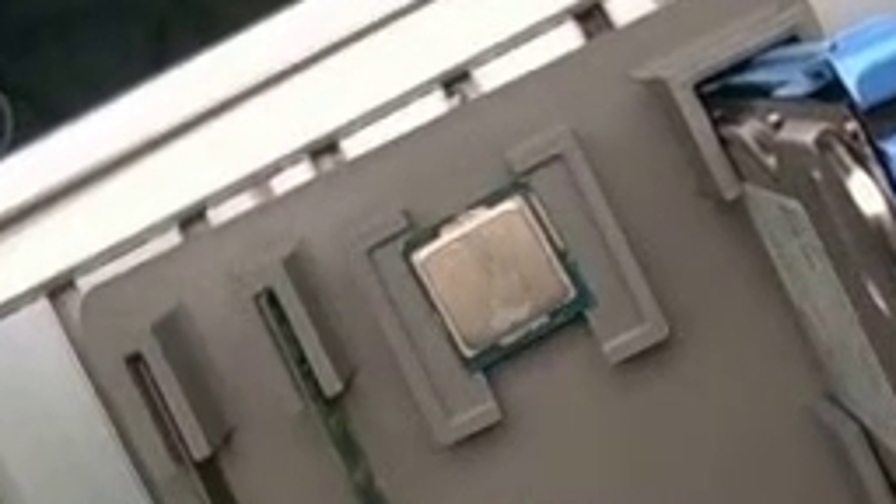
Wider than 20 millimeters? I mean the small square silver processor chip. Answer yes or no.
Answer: yes
